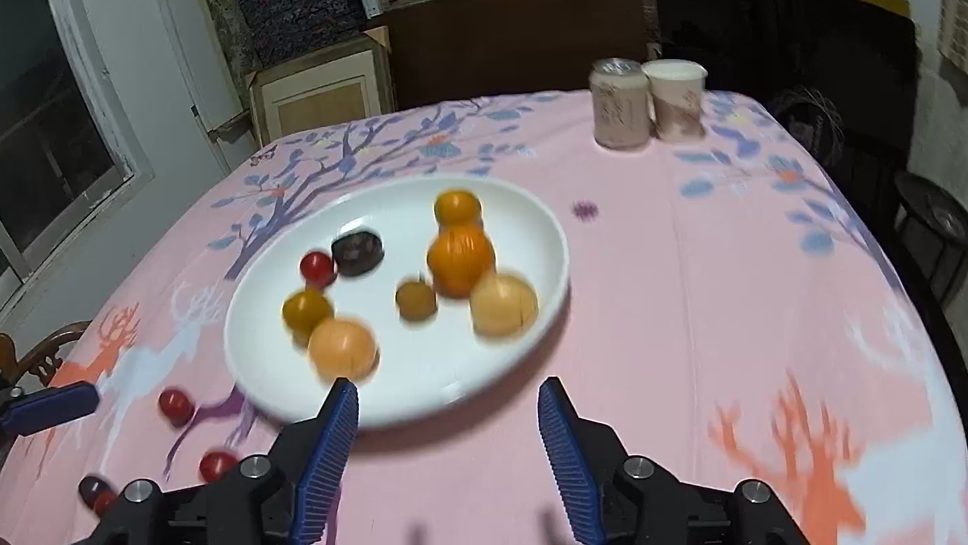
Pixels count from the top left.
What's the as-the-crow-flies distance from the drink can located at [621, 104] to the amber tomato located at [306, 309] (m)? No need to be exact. roughly 0.36 m
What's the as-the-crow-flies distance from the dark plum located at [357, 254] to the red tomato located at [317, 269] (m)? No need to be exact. roughly 0.04 m
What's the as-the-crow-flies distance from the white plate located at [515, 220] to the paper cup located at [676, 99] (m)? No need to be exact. roughly 0.24 m
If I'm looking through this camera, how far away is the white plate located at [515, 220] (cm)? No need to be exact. Somewhere near 33 cm.
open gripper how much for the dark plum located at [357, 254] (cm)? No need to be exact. Looks like 4 cm.
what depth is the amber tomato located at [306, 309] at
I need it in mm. It's 270 mm away.
